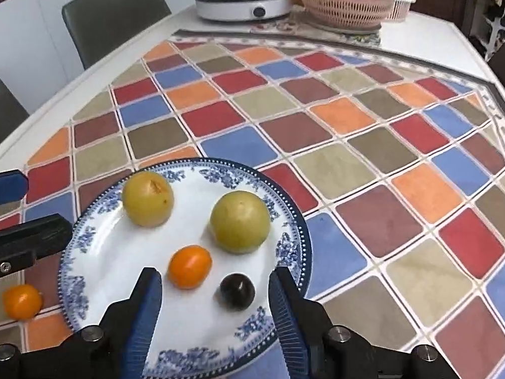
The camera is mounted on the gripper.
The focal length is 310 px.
To pick up the small yellow fruit at (148, 196), how wide is it across, in mm? A rough figure will do.
=> 46 mm
Distance between the small yellow fruit at (148, 196) and the blue-and-white plate at (200, 341) please
Use mm. A rough figure will do.
=> 125 mm
how far away is the small yellow fruit at (148, 196) from the camera in this shot
Use mm. A rough figure will do.
=> 258 mm
